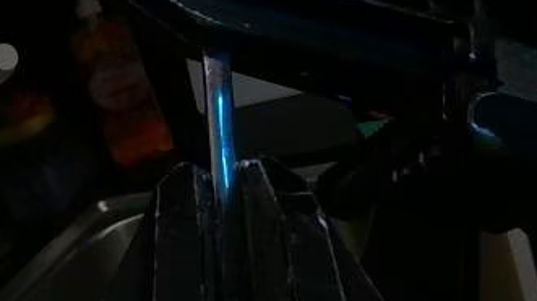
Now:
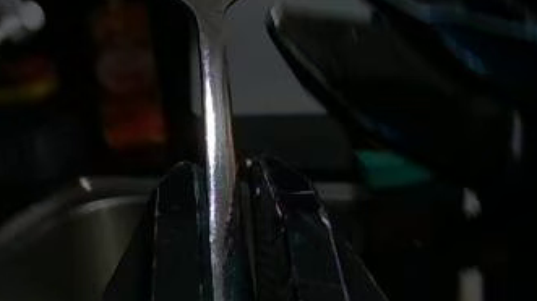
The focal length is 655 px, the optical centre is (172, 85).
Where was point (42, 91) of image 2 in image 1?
[40, 124]
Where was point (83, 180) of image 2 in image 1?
[101, 204]
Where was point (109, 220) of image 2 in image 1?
[129, 240]
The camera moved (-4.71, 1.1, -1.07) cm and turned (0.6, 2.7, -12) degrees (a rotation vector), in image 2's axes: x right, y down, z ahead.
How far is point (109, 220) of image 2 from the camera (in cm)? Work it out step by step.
In image 1: (129, 240)
Lens distortion: small
Without the rotation = (129, 240) rotated by (-0.6, -2.7, 12) degrees = (66, 232)
Parallax in x = 66 − 109 = -43 px
Pixels from centre = 66 − 172 = -106 px
Depth = (focal length × move right − pixels from centre × move ahead) ÷ parallax = (655 × (-4.71) − (-106) × (-1.07)) ÷ (-43) = (-3085.05 − 113.42) ÷ (-43) = -3198.47 ÷ (-43) = 74.4 cm
